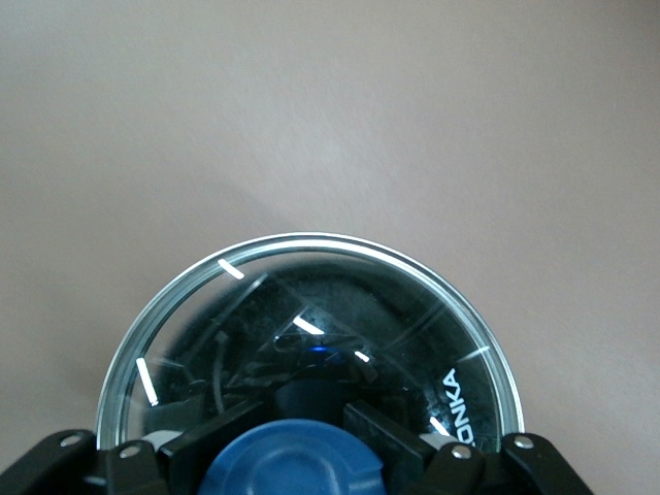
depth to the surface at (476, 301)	10.5 inches
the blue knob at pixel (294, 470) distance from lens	4.9 inches
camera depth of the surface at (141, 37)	10.3 inches
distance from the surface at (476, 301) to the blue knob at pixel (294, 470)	7.2 inches
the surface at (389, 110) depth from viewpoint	10.4 inches
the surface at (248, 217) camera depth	10.4 inches
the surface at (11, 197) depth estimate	10.3 inches
